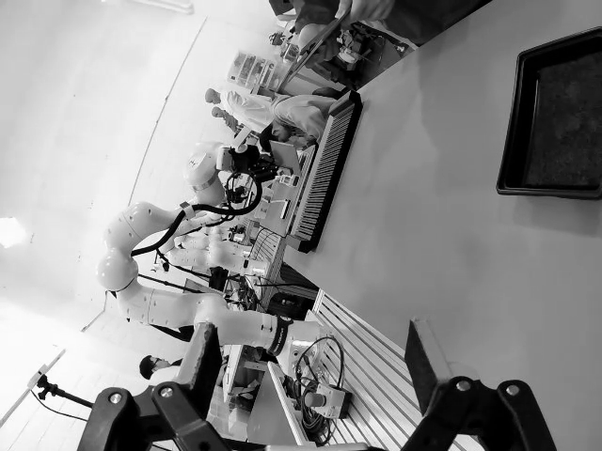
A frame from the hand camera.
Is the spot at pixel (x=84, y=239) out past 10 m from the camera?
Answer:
no
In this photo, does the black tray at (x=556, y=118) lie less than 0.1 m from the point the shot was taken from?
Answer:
no
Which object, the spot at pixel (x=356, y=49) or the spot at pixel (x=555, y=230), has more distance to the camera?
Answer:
spot at pixel (x=356, y=49)
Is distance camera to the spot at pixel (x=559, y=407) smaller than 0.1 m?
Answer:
no
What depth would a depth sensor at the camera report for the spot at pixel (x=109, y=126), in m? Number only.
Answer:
4.28
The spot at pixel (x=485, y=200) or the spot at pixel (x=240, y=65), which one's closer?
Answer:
spot at pixel (x=485, y=200)
